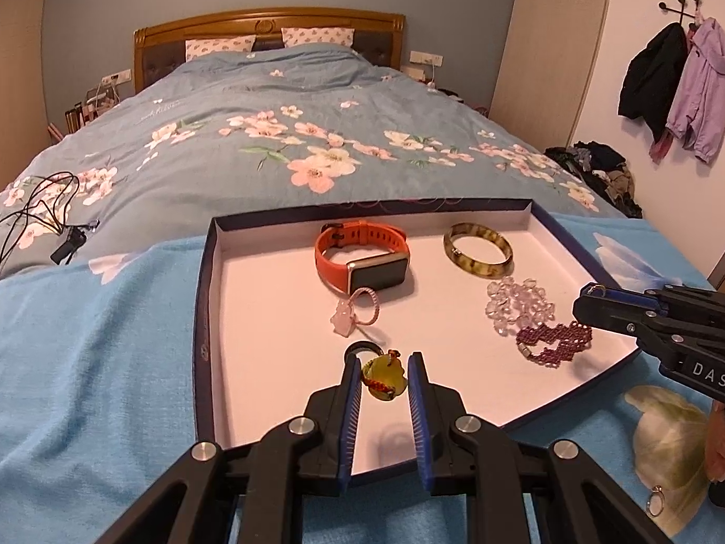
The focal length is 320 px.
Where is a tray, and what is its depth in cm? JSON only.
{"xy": [201, 310], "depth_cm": 15.2}
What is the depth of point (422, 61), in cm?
193.5
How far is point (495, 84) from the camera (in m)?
2.172
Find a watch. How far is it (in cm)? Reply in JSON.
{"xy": [363, 263], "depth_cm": 19.9}
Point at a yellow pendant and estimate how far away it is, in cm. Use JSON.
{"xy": [383, 377], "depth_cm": 12.8}
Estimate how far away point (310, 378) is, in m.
0.165
